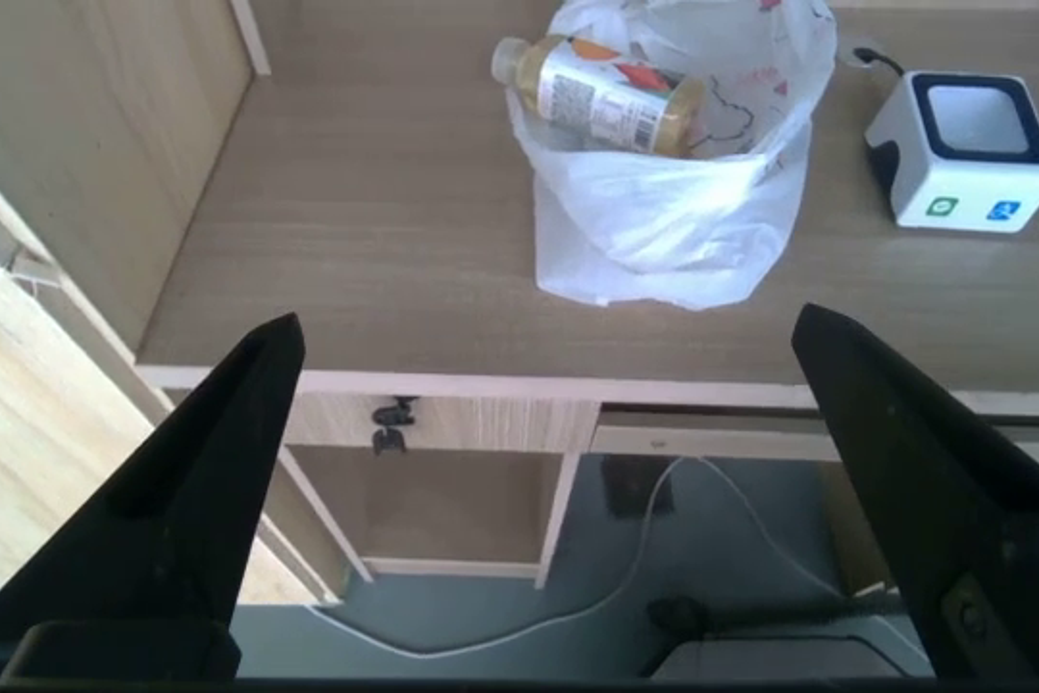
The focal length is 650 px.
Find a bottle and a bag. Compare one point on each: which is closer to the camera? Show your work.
Bottle: pixel (591, 87), depth: about 48.9 cm
Bag: pixel (664, 230), depth: about 35.8 cm
Compare the depths: 35.8 < 48.9
Answer: bag
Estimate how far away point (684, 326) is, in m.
0.429
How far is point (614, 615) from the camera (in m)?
0.975
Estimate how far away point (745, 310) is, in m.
0.437
